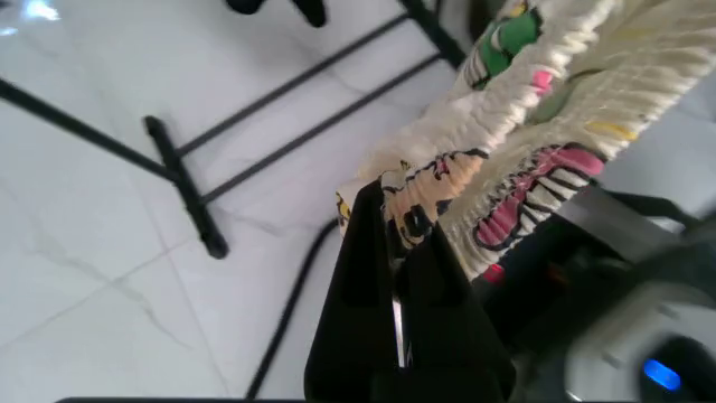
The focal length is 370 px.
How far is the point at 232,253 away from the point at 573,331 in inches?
27.30

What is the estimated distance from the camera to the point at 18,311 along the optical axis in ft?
2.725

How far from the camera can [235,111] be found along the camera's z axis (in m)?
0.914

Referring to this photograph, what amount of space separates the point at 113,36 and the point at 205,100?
35.6 cm

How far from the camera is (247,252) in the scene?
0.822 meters

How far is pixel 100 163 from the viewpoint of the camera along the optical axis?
910 millimetres

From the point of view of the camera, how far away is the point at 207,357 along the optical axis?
2.544 ft

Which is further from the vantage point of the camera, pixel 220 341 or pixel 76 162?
pixel 76 162

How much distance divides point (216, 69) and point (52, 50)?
490 mm

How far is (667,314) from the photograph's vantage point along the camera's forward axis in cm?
28.5

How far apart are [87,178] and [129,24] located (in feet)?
1.478

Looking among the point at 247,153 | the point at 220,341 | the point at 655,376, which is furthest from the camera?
the point at 247,153

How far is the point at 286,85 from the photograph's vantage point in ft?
3.015

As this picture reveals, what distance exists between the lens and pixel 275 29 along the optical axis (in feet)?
3.163

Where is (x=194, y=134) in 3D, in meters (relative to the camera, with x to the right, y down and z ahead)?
(-0.403, -0.166, 0.908)

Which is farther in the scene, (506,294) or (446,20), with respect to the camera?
(446,20)

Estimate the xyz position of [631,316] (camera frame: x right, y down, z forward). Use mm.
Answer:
(222, 92, 291)

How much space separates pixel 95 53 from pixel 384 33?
0.790 meters

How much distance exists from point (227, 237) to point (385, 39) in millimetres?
623

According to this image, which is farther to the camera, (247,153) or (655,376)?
(247,153)

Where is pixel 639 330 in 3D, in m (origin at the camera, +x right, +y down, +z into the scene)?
(0.223, 0.102, 0.284)

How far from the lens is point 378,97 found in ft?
2.915

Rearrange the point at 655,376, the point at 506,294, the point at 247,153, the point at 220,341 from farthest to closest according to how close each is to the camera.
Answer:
the point at 247,153 → the point at 220,341 → the point at 506,294 → the point at 655,376
